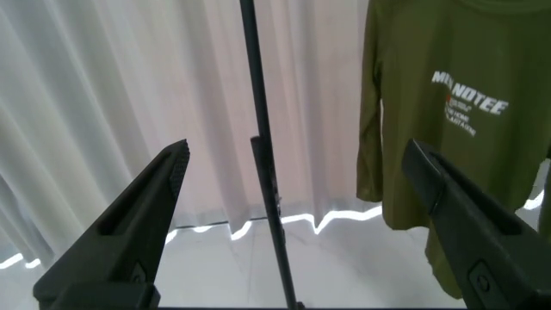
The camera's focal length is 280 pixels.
[request] Could you estimate how much farther the surface at (x=226, y=26) is from the camera than the surface at (x=500, y=61), in inches? Roughly is fine. Leave out the unit.
[reply] 26
[request] Would you say the surface at (x=68, y=227) or the surface at (x=170, y=79) is farther from the camera?
[reply] surface at (x=68, y=227)
[request] How much depth separates the surface at (x=427, y=27) from the surface at (x=359, y=222), in inches? Roughly is fine. Leave out the unit.
[reply] 37
